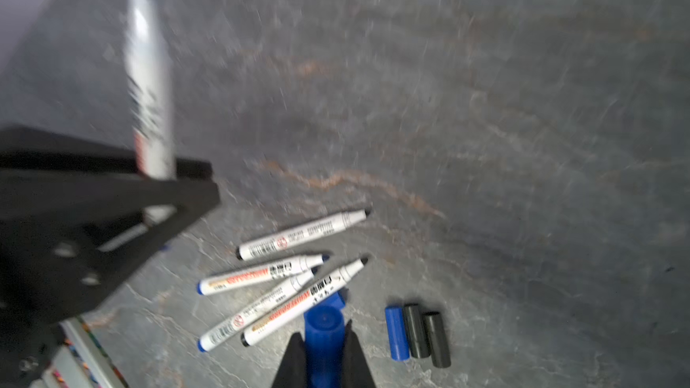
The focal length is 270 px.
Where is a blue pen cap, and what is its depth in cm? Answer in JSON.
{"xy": [325, 324], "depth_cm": 8.3}
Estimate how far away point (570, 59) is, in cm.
21.4
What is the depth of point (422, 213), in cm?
22.1
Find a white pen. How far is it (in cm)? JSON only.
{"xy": [333, 282], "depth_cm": 21.8}
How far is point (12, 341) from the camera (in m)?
0.101
